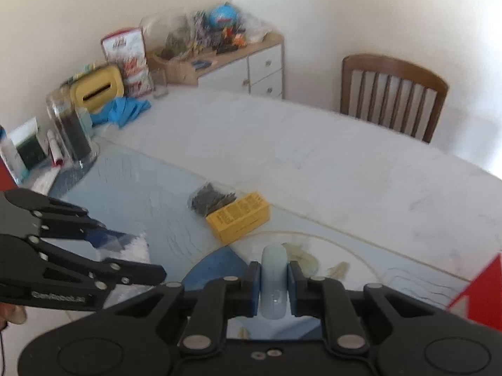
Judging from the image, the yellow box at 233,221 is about 77 mm long.
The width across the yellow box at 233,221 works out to 42 mm.
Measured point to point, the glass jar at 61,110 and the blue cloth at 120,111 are 222 mm apart.
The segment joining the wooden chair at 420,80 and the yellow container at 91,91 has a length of 1161 mm.
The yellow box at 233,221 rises 32 mm from the table.
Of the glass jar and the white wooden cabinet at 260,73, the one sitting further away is the white wooden cabinet.
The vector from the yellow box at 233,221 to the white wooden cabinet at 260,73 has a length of 937 mm.
